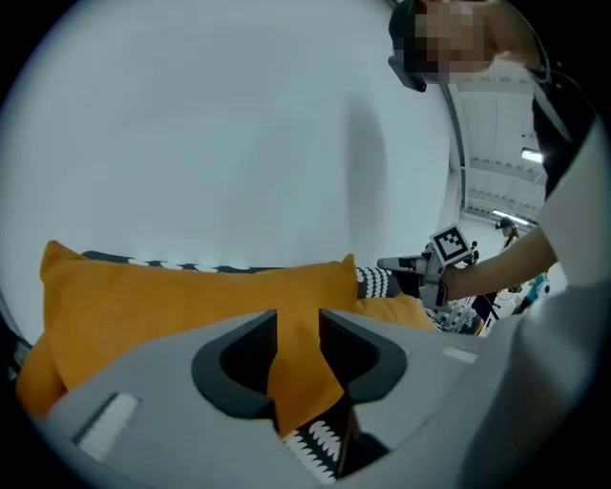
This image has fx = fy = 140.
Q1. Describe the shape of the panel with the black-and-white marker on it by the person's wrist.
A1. The marker panel is square.

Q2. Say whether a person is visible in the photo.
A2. Yes, at the right.

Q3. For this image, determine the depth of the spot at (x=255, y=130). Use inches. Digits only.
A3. 9

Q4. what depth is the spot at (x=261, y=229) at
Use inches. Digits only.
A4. 12

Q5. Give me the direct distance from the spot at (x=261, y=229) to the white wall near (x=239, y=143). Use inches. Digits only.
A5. 7

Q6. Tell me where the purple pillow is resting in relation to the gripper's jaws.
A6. The pillow is orange, not purple; it's behind the jaws.

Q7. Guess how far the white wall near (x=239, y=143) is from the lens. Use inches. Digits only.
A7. 9

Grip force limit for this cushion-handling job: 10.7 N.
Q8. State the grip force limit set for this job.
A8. The grip force limit is 10.7 N.

